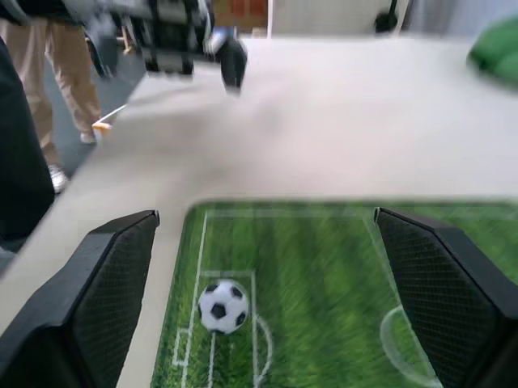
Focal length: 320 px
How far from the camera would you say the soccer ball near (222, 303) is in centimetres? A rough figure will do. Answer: 16 cm
